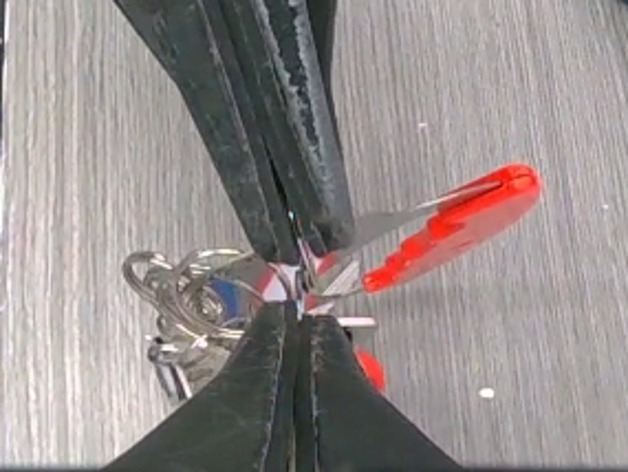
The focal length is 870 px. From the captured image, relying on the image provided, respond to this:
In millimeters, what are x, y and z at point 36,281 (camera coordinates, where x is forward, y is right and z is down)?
(334, -107, 17)

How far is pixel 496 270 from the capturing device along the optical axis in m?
0.353

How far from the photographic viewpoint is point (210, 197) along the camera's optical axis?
0.349 metres

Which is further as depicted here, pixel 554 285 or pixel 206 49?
pixel 554 285

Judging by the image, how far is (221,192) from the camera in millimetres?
349

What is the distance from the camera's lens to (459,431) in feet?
1.102

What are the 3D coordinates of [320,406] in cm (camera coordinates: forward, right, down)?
(9.9, 0.1, 2.0)

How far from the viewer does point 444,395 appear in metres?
0.339

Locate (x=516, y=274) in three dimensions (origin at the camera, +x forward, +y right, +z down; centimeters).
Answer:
(35.4, 8.3, 1.6)

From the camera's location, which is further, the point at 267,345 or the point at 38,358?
the point at 38,358

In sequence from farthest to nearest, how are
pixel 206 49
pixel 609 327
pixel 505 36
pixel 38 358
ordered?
pixel 505 36
pixel 609 327
pixel 38 358
pixel 206 49

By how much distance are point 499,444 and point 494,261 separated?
0.073 m

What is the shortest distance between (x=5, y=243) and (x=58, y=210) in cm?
2.4

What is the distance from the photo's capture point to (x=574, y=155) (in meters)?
0.369

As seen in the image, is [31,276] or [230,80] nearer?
[230,80]

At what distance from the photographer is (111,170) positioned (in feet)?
1.138

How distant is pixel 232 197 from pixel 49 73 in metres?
0.256

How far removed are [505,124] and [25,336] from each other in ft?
0.702

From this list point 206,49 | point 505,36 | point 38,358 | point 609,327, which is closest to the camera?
point 206,49

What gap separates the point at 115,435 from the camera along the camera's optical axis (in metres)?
0.323

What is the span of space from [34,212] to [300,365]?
250mm

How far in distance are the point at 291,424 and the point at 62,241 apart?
26.0cm

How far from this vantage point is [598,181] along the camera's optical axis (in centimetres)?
36.7
